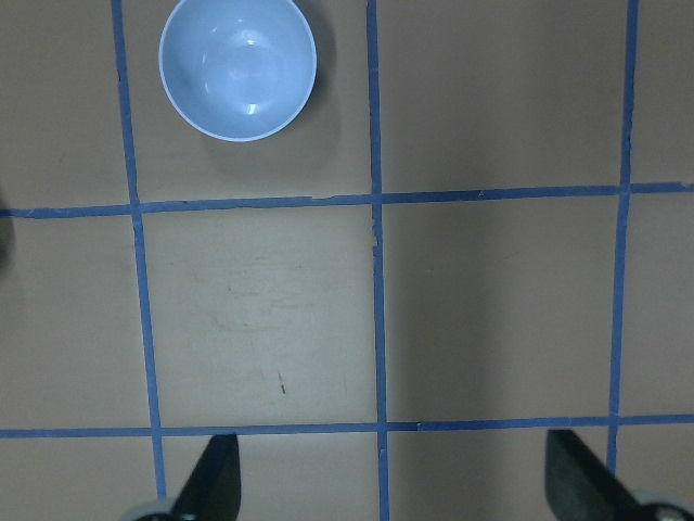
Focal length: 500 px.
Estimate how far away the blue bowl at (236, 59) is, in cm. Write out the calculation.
Real span: about 13.3 cm
Edges: (159, 70), (315, 70)
Apparent span = 315 - 159 = 156 px
Distance from the camera = focal length * real span / apparent span = 500 * 13.3 / 156 = 42.6 cm
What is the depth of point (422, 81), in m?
0.480
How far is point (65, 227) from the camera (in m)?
0.510
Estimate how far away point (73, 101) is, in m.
0.491
